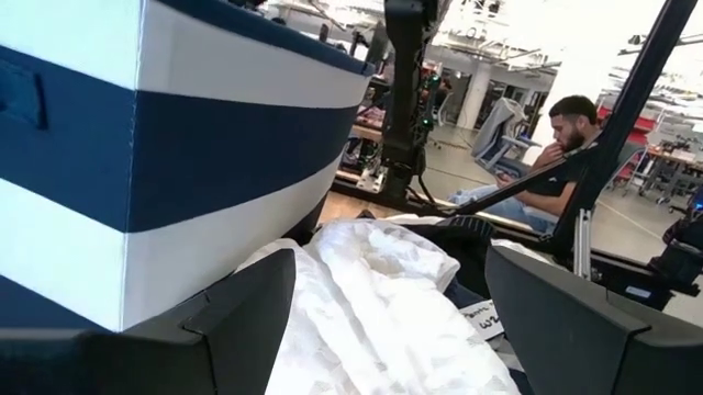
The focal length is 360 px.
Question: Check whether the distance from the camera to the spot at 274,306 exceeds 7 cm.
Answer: yes

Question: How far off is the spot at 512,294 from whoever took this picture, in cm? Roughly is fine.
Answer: approx. 9 cm

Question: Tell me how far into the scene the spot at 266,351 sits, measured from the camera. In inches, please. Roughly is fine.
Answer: approx. 3 in

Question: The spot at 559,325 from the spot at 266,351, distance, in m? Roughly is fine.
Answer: approx. 0.06 m

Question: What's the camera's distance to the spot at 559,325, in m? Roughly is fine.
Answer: approx. 0.07 m

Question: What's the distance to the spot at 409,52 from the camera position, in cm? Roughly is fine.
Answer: approx. 59 cm

